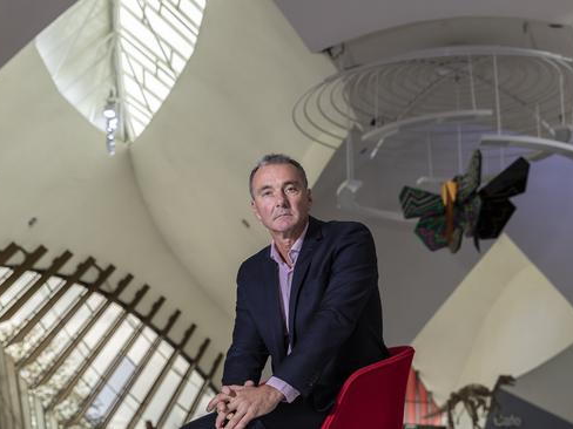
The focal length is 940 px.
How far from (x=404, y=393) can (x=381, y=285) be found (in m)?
19.9

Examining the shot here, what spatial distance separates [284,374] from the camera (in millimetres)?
2369

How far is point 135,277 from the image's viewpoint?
27.7 m

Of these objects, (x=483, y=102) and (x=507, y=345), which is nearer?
(x=483, y=102)

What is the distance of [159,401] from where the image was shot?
86.3 feet

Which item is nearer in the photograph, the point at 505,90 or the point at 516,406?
the point at 505,90

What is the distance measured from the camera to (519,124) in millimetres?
15306

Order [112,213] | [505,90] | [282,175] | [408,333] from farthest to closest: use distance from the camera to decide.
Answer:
1. [112,213]
2. [408,333]
3. [505,90]
4. [282,175]

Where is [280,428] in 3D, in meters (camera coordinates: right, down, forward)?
(-0.02, 0.56, 2.43)

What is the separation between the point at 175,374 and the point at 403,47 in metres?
17.1

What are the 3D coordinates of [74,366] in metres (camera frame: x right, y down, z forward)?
(-5.20, 3.73, 23.00)

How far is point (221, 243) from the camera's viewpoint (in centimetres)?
2502

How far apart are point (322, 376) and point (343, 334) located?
139mm

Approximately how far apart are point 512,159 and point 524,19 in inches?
267

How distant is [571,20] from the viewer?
1104 centimetres

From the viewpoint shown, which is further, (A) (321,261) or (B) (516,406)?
(B) (516,406)

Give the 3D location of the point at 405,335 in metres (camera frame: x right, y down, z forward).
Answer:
(2.85, 2.91, 22.41)

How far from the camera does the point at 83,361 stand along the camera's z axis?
23.4 meters

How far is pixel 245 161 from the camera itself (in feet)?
64.9

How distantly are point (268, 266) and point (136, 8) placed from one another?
63.4 feet

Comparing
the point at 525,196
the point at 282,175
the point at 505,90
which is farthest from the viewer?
the point at 525,196

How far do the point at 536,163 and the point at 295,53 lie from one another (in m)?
6.52

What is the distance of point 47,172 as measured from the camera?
22444mm
